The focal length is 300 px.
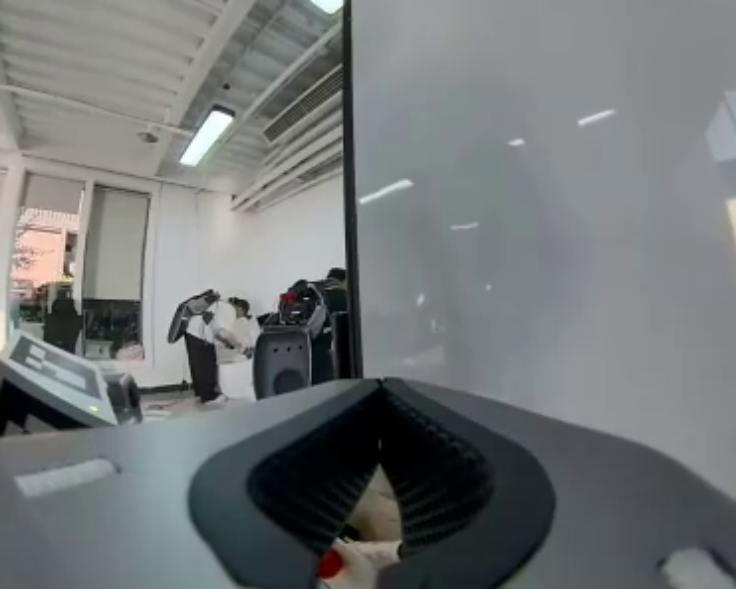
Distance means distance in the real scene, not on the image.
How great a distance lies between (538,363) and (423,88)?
299mm

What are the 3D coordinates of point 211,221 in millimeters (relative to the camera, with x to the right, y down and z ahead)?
(-2311, -1001, 4037)

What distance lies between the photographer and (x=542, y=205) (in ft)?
0.684

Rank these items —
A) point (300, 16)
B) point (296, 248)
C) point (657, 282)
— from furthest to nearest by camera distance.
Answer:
point (296, 248), point (300, 16), point (657, 282)

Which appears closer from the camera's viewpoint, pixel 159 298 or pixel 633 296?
pixel 633 296

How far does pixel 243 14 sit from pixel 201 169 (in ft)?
9.143

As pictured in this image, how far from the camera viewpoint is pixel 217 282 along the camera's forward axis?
4121mm

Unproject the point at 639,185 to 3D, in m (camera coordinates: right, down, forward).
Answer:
(0.193, -0.068, 0.155)

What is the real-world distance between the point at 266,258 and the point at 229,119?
2186mm

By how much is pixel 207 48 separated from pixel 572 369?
2315 mm

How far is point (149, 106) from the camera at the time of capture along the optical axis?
2067 millimetres

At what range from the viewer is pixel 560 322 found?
8.18 inches

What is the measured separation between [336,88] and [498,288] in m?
2.230

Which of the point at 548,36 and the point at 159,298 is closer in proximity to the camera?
the point at 548,36

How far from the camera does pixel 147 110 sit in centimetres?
211.6

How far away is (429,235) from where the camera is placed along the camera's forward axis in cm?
28.7

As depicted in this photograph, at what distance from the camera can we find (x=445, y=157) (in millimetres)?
267

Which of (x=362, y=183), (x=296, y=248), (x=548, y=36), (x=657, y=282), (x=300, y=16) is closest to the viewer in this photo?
(x=657, y=282)

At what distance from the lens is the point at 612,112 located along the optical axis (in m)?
0.158

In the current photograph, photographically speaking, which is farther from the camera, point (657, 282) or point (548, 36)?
point (548, 36)

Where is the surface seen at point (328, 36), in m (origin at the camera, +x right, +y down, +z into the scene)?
(-0.254, -1.475, 1.332)

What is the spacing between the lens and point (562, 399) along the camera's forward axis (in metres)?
0.209

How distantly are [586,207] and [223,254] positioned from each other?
4.594 metres
